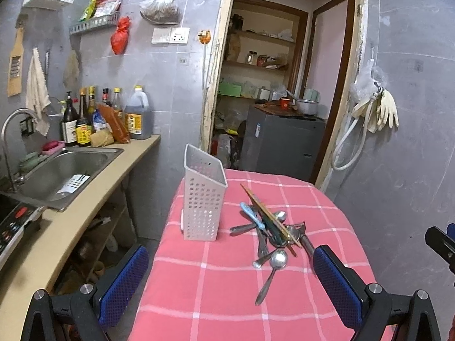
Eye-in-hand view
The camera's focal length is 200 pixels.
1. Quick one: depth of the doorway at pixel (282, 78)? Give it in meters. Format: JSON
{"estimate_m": 1.963}
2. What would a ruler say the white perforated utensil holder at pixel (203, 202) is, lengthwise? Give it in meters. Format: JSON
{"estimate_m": 0.186}
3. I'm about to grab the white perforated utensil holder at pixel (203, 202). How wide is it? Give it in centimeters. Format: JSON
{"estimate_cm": 7.0}
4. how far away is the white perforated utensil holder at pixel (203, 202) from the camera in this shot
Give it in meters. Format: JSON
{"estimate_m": 0.349}
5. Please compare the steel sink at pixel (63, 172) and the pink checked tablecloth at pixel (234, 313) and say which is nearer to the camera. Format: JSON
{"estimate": "pink checked tablecloth"}
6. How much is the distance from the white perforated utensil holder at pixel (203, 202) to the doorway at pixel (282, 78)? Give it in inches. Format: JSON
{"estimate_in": 85.3}
